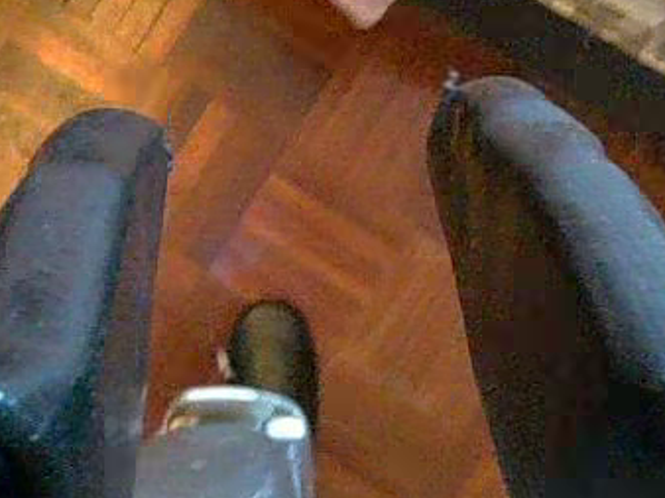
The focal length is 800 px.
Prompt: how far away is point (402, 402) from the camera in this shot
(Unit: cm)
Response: 70.6

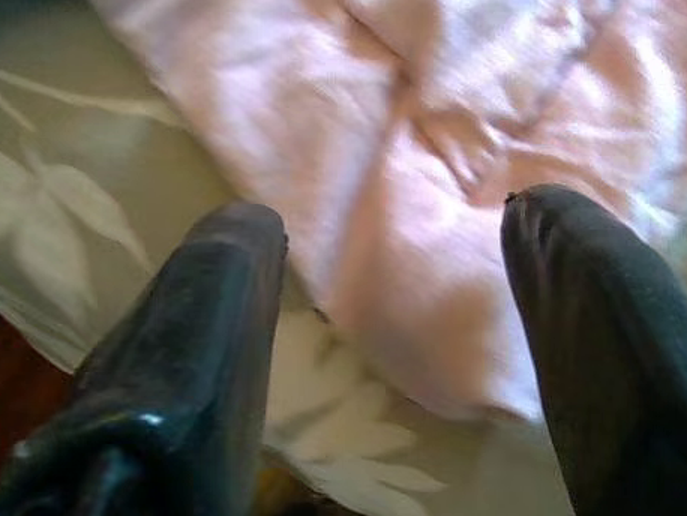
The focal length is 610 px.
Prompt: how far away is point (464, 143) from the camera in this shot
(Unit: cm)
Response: 12.5

